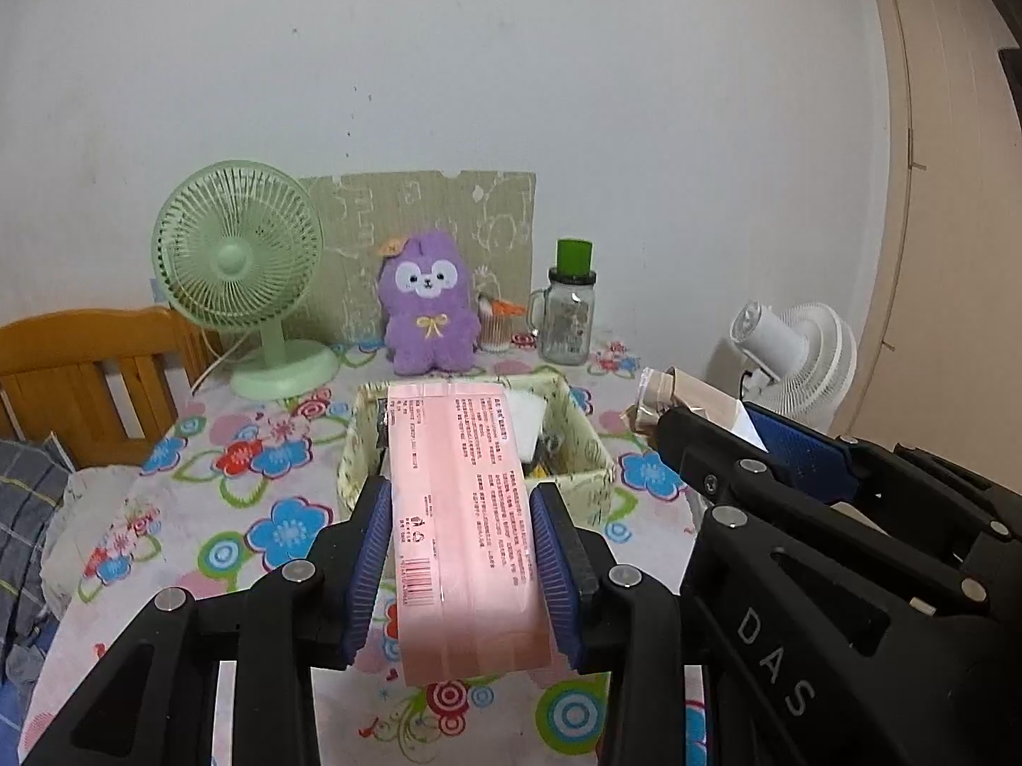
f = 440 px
<question>Suppose the picture is mirrored left-to-right. Is the mint-green plastic desk fan then to the left or right of the fuzzy purple plush toy?</question>
<answer>right</answer>
<question>Sweeping across the picture rightward, which of the fuzzy purple plush toy or the mint-green plastic desk fan gets touched last?</question>
<answer>the fuzzy purple plush toy</answer>
